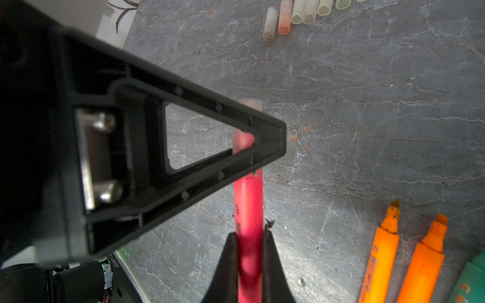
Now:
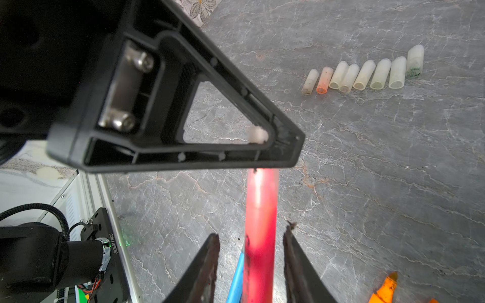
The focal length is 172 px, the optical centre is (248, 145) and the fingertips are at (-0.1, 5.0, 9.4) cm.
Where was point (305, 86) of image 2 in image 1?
[265, 30]
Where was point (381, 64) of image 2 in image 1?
out of view
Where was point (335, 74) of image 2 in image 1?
[295, 4]
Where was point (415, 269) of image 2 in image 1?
[416, 189]
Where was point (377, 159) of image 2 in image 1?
[358, 87]
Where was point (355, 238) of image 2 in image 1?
[350, 178]
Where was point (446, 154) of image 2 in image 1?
[431, 57]
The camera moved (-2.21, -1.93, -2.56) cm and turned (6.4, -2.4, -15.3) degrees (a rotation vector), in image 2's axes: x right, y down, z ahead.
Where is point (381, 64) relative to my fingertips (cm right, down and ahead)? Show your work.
Match in image 1: out of view, so can't triangulate
Depth by eye: about 22.7 cm
Right of the camera: about 17.5 cm
Down from the camera: about -10.0 cm
Offset = (right, down, depth) - fingertips = (17.5, -10.0, 22.7) - (-0.1, 5.0, 9.4) = (17.6, -15.0, 13.3) cm
Between the fingers? no
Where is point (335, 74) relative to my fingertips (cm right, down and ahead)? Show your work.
Match in image 1: (295, 4)
Lens distortion: small, but non-square pixels can throw off triangulation
Depth by eye: about 25.2 cm
Right of the camera: about 12.7 cm
Down from the camera: about -9.8 cm
Offset = (right, down, depth) - fingertips = (12.7, -9.8, 25.2) - (-0.1, 5.0, 9.4) = (12.8, -14.8, 15.8) cm
Between the fingers? no
